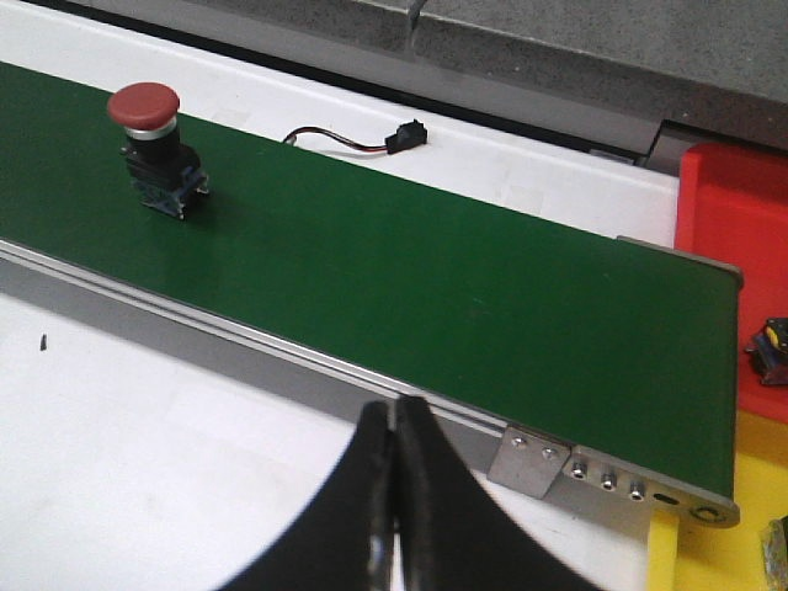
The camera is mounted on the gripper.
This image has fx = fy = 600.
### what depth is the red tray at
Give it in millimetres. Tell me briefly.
Estimated at 500 mm.

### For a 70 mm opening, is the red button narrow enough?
Yep

